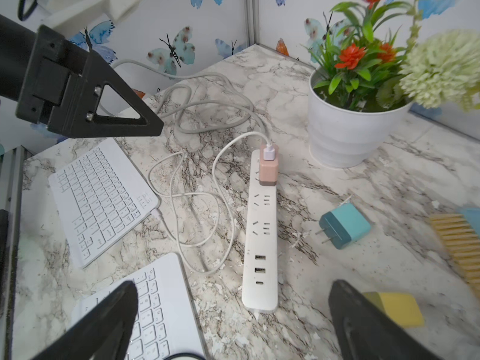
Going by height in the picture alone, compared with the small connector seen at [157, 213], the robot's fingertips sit lower.
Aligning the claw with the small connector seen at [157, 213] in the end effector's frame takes 0.119 m to the left and 0.109 m down.
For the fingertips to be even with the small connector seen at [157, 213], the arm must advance 0.210 m.
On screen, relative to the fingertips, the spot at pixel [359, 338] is lower.
